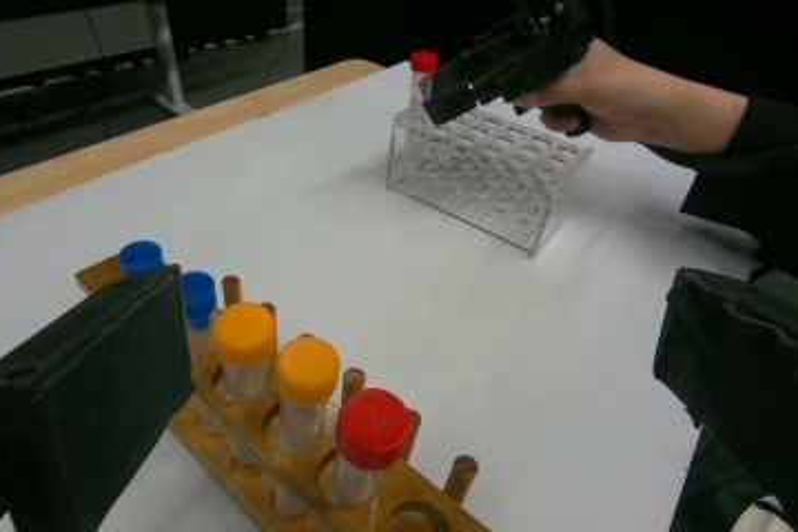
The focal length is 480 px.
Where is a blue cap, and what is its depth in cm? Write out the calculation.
Location: (198, 282)
Endpoints: (197, 270), (202, 325)
Span in pixels = √((202 - 197)² + (325 - 270)²) = 55 px
True span ≈ 2.1 cm
Depth = focal length × true span / span in pixels = 480 × 2.1 / 55 = 18.3 cm
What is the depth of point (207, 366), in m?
0.198
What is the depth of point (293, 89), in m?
0.666
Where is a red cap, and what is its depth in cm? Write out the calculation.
Location: (371, 431)
Endpoints: (372, 389), (372, 468)
Span in pixels = 468 - 389 = 79 px
True span ≈ 2.2 cm
Depth = focal length × true span / span in pixels = 480 × 2.2 / 79 = 13.4 cm
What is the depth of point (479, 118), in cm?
43.9
